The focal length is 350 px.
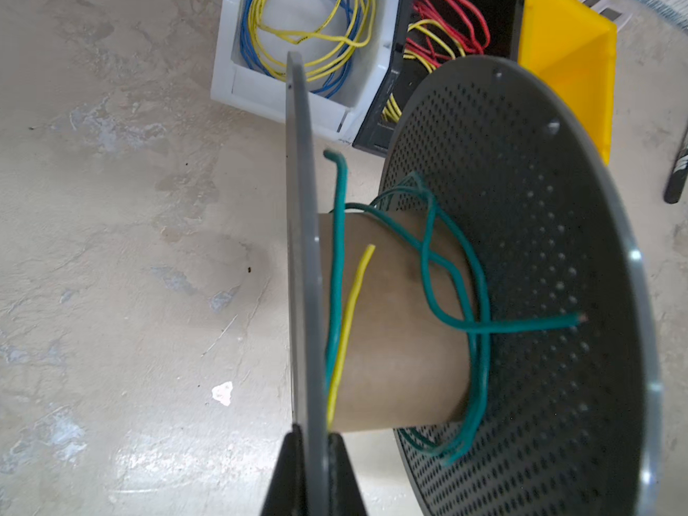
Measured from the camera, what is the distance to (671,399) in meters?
0.509

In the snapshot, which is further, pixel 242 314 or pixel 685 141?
pixel 685 141

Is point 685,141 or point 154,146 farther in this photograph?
point 685,141

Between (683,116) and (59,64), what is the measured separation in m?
0.779

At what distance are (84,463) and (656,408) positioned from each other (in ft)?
1.047

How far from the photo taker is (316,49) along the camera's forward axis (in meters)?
0.318

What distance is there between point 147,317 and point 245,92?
17.8 cm

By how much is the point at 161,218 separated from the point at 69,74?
0.391 ft

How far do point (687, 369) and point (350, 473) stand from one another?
0.658 meters

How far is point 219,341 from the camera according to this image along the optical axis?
0.923 ft

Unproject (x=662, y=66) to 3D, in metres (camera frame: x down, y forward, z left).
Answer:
(-0.259, 0.544, -0.459)

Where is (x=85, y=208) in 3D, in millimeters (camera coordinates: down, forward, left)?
(-34, 248, 194)

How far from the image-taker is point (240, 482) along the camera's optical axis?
282mm

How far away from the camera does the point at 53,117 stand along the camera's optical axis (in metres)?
0.243

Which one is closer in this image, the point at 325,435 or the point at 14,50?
the point at 325,435

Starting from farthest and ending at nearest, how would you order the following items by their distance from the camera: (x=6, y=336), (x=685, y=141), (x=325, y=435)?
(x=685, y=141) → (x=6, y=336) → (x=325, y=435)

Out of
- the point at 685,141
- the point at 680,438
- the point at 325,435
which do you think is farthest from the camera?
the point at 685,141

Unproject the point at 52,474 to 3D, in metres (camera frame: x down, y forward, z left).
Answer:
(0.143, 0.233, 0.205)

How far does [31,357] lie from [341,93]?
307 mm

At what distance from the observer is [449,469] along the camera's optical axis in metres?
0.141

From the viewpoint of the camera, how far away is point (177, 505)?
26.3cm

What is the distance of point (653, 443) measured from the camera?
74mm

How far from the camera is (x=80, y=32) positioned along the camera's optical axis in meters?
0.253
